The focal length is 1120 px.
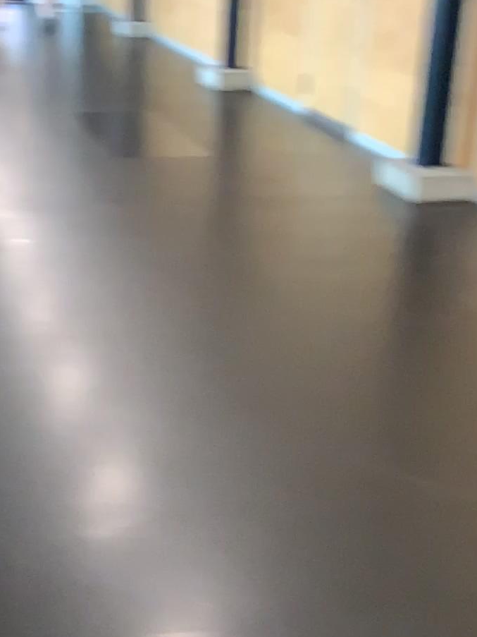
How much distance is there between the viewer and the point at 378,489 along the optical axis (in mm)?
3297

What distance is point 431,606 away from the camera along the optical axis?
2.76 meters

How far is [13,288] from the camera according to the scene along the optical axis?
4.70 m

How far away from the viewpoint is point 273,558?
292 cm

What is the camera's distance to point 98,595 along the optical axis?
270 centimetres

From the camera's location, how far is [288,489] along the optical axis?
10.7ft

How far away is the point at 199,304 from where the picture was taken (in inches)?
183

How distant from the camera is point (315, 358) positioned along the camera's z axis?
4187 millimetres

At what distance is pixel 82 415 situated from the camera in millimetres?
3630
